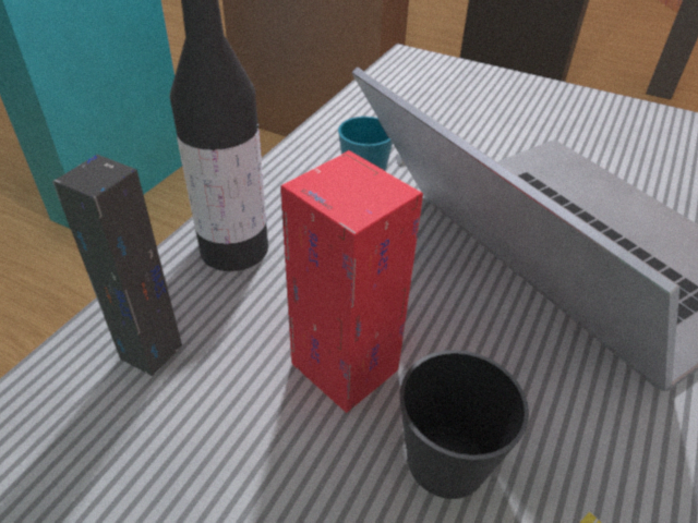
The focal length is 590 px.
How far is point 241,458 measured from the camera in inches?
18.41

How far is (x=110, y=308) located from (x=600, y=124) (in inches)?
28.96

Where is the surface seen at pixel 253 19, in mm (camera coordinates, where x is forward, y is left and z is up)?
(2320, 377, 960)

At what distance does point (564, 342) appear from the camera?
0.56 metres

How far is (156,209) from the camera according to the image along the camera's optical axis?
2.21m

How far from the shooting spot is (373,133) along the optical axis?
0.73 m

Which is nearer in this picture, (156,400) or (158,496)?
(158,496)

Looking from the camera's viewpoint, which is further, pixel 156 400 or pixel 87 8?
pixel 87 8

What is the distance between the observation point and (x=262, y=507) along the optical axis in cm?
43.9

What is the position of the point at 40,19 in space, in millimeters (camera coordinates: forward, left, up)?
(1642, 866, 682)

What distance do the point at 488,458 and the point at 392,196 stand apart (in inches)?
7.19

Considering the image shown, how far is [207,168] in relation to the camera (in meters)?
0.54

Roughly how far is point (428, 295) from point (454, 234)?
0.350ft

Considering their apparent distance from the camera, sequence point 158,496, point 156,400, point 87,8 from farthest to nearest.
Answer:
point 87,8, point 156,400, point 158,496

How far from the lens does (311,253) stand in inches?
16.35

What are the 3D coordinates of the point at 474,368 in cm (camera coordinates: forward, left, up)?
(45.0, -9.6, -8.2)

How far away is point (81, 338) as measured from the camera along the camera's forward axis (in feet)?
1.81

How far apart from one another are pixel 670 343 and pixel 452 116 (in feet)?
1.79

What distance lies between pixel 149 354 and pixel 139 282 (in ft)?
0.26

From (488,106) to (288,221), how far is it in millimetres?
596

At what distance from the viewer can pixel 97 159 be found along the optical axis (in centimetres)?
42.2

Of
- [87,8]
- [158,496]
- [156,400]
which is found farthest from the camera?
[87,8]
